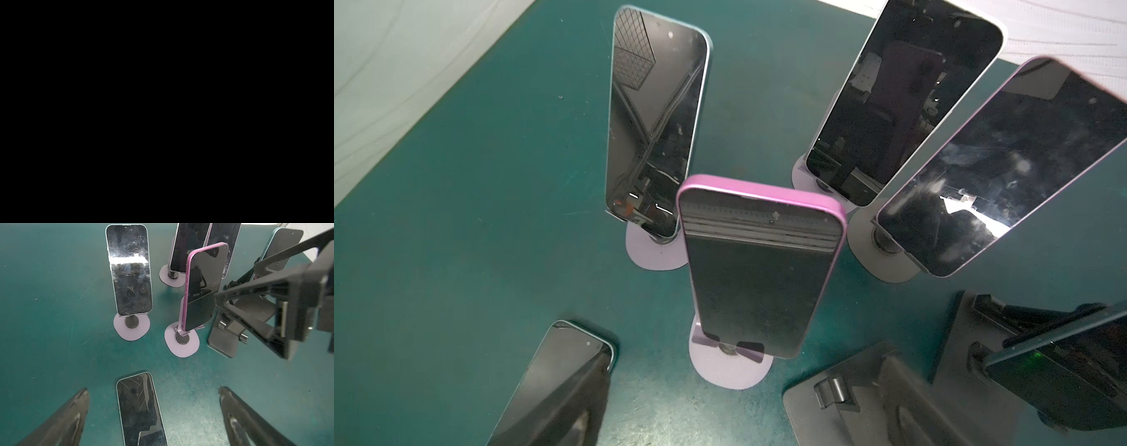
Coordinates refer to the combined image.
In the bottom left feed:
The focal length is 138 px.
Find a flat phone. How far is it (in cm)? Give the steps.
Location: (140, 408)
Edges: (120, 415), (159, 408)
Span in pixels = √((159 − 120)² + (415 − 408)²) = 40 px
Actual span ≈ 7.2 cm
Distance from the camera = focal length × actual span ÷ span in pixels = 138 × 7.2 ÷ 40 = 24.8 cm
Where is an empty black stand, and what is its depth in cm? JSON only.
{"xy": [226, 335], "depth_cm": 34.7}
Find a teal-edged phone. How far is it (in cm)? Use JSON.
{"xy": [129, 269], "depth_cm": 24.8}
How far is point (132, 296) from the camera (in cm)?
26.2
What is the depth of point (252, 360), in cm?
33.4
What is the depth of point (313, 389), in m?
0.322
